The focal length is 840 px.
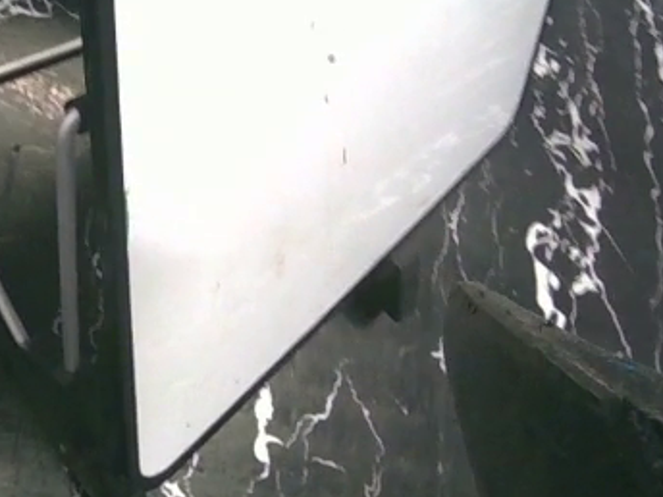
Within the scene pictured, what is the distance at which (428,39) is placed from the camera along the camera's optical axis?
11.78 inches

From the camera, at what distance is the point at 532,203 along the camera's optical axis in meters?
0.469

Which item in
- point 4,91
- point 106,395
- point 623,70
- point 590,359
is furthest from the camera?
point 623,70

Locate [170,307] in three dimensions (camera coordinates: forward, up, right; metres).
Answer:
(0.225, -0.016, -0.044)

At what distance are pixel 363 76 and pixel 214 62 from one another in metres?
0.083

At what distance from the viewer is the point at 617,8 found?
0.561 m

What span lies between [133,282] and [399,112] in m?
0.139

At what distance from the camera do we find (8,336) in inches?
11.42

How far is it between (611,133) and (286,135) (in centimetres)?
34.0

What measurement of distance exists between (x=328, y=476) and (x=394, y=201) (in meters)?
0.118

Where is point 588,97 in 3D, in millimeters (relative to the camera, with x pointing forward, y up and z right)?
(521, 91, 151)

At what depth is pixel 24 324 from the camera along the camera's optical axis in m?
0.294

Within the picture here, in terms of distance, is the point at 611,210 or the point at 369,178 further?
the point at 611,210

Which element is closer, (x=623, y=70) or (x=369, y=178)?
(x=369, y=178)

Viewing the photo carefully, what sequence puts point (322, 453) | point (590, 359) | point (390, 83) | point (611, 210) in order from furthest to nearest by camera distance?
point (611, 210) → point (322, 453) → point (390, 83) → point (590, 359)

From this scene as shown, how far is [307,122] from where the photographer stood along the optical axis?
248 millimetres

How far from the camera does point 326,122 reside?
10.20 inches

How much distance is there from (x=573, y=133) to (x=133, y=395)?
13.78 inches

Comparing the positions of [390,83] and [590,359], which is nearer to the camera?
[590,359]

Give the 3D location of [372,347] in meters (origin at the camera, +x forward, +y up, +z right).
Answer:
(0.384, -0.044, 0.017)

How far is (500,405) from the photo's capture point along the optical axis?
128 mm

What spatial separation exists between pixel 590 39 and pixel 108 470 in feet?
1.336

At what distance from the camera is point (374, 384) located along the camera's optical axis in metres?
0.380
